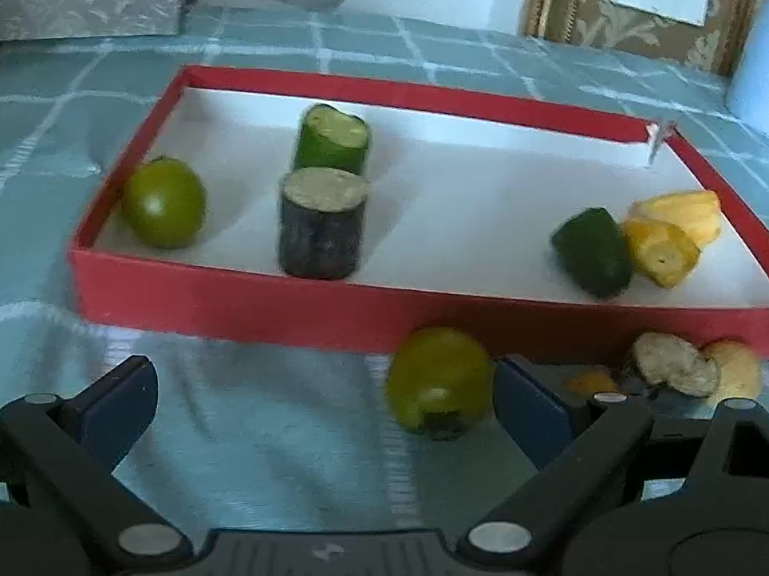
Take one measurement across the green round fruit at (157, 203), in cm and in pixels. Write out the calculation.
Actual span ≈ 3.5 cm
Endpoints: (120, 203), (206, 203)
Apparent span = 206 - 120 = 86 px
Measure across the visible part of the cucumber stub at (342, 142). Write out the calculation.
Actual span ≈ 3.2 cm
Endpoints: (298, 134), (368, 148)
Apparent span = sqrt((368 - 298)^2 + (148 - 134)^2) = 71 px
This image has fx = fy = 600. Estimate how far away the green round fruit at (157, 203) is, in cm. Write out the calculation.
Depth = focal length * actual span / apparent span = 600 * 3.5 / 86 = 24.4 cm
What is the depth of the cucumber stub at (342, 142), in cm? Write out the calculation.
Depth = focal length * actual span / apparent span = 600 * 3.2 / 71 = 27.0 cm
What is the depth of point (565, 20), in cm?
72.2
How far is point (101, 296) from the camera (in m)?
0.194
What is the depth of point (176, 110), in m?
0.326
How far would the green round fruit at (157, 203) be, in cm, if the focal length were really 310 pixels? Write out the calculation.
Depth = focal length * actual span / apparent span = 310 * 3.5 / 86 = 12.6 cm
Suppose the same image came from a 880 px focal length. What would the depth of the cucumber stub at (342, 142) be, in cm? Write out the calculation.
Depth = focal length * actual span / apparent span = 880 * 3.2 / 71 = 39.7 cm
